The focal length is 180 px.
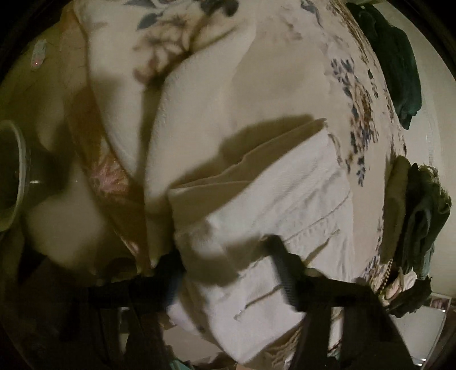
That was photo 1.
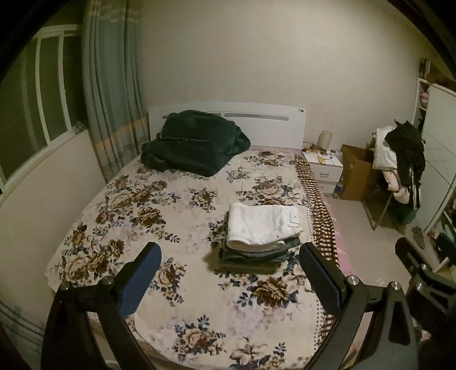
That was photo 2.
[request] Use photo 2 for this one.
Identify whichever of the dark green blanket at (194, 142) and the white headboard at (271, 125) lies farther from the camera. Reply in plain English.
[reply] Of the dark green blanket at (194, 142) and the white headboard at (271, 125), the more distant from the viewpoint is the white headboard.
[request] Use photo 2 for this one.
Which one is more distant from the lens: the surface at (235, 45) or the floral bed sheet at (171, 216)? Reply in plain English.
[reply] Comparing the floral bed sheet at (171, 216) and the surface at (235, 45), the more distant object is the surface at (235, 45).
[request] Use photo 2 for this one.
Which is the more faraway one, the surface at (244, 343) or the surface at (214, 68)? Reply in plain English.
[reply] Comparing the surface at (244, 343) with the surface at (214, 68), the object at greater depth is the surface at (214, 68).
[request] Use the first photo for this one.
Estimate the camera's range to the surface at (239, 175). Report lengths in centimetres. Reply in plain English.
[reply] In camera coordinates, the surface at (239, 175) has a depth of 9.1 cm.
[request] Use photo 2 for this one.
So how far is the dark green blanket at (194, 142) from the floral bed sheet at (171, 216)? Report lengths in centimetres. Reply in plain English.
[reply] The dark green blanket at (194, 142) and the floral bed sheet at (171, 216) are 69.6 cm apart.
